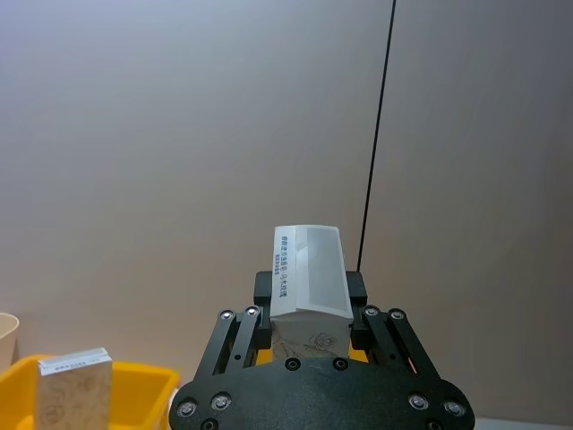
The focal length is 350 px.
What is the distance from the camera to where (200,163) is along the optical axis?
1.571 feet

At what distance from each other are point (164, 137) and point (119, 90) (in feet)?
0.28

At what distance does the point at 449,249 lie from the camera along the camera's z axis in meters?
0.50

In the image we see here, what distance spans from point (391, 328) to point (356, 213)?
35.4 cm

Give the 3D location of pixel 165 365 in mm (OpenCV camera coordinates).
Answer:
(-177, 217, 502)

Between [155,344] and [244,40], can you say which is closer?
[244,40]

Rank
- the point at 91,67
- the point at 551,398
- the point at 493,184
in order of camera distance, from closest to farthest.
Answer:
the point at 91,67 < the point at 493,184 < the point at 551,398

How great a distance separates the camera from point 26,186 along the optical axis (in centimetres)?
47.2

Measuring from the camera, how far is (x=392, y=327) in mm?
147

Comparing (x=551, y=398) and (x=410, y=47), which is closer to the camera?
(x=410, y=47)

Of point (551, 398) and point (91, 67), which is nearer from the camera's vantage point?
point (91, 67)

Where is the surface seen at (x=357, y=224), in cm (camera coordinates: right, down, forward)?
(9.8, 1.3, 49.5)

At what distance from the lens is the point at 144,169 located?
476 millimetres

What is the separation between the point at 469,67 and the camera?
1.581 ft

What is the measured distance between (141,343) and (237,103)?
0.36m

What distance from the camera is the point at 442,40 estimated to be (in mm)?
478

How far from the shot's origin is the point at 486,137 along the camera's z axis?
19.31 inches

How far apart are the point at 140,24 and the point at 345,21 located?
273 mm

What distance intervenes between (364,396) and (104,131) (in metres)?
0.48

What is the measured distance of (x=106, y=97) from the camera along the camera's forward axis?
0.47 metres

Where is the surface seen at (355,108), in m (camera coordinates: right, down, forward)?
(0.093, -0.146, 0.482)

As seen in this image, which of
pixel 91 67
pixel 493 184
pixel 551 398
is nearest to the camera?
pixel 91 67

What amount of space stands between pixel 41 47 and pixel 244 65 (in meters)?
0.27
